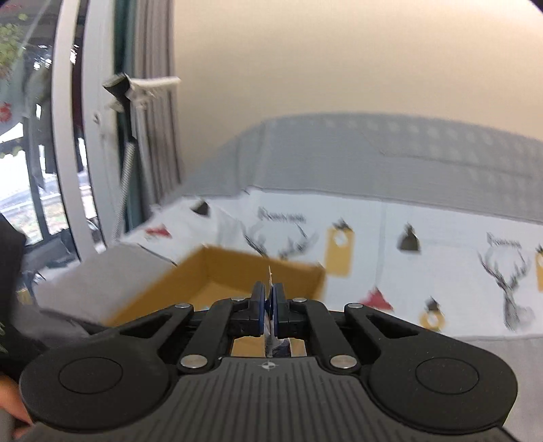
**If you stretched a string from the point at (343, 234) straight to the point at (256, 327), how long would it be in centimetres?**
The point at (256, 327) lies at a distance from the point at (343, 234) of about 51.6 cm.

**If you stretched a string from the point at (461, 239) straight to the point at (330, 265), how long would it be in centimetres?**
The point at (330, 265) lies at a distance from the point at (461, 239) of about 33.6 cm.

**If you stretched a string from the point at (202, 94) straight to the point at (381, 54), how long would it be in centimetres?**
The point at (381, 54) lies at a distance from the point at (202, 94) of about 74.5 cm.

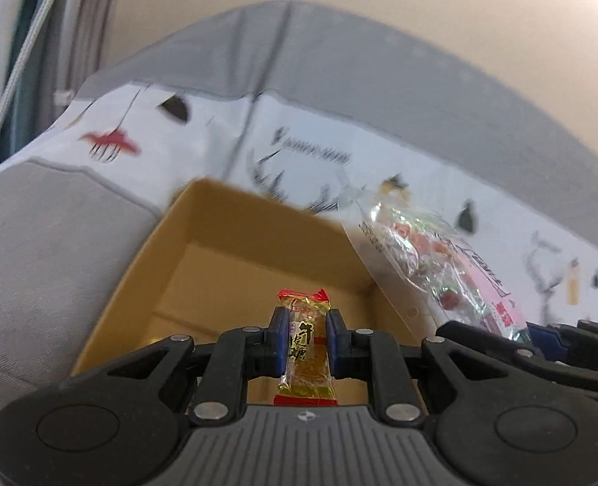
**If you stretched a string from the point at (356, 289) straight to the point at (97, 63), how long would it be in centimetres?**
The point at (97, 63) lies at a distance from the point at (356, 289) of about 88.6 cm.

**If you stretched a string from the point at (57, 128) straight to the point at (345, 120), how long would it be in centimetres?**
The point at (345, 120) lies at a distance from the point at (57, 128) of about 45.5 cm.

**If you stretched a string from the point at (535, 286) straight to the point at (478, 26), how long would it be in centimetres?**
The point at (478, 26) lies at a distance from the point at (535, 286) of about 65.1 cm.

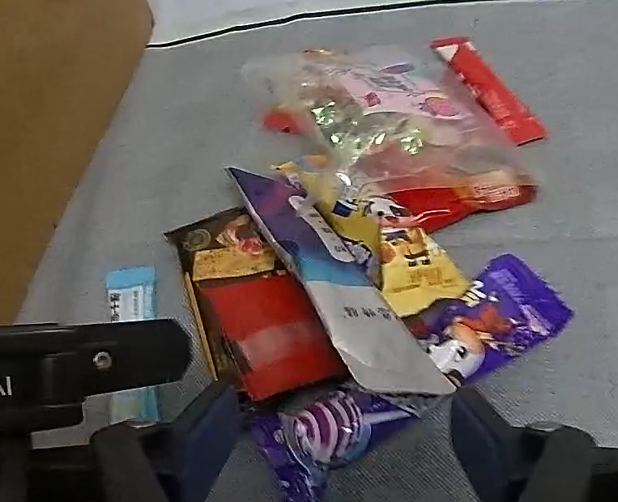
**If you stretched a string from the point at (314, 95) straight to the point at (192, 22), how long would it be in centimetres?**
The point at (192, 22) lies at a distance from the point at (314, 95) of about 18.2 cm.

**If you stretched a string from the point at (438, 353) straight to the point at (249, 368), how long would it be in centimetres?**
The point at (249, 368) lies at a distance from the point at (438, 353) of about 6.3 cm.

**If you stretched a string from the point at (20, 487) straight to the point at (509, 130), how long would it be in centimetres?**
The point at (509, 130) lies at a distance from the point at (20, 487) of about 27.2 cm.

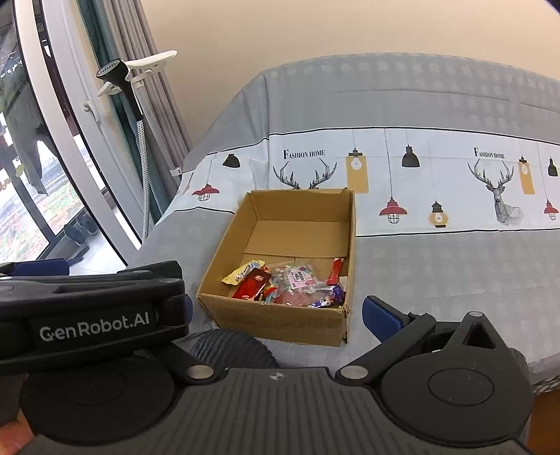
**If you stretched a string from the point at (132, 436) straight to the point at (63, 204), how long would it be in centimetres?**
The point at (63, 204) lies at a distance from the point at (132, 436) of about 265.7 cm.

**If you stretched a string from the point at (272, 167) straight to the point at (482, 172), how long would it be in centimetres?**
The point at (482, 172) lies at a distance from the point at (272, 167) of about 66.3 cm.

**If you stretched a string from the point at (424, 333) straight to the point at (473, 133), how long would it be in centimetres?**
The point at (473, 133) lies at a distance from the point at (424, 333) of about 85.2 cm.

